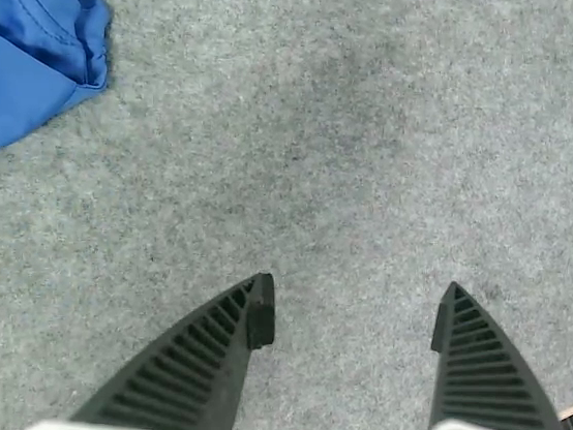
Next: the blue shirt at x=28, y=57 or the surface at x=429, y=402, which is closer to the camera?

the blue shirt at x=28, y=57

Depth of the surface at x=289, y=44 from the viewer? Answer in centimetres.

31.7 centimetres

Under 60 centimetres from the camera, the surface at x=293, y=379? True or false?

true

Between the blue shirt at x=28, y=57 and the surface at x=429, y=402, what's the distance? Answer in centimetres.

33.3 centimetres

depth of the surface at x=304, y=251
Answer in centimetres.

31.1 centimetres

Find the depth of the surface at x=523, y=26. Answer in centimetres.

35.4 centimetres

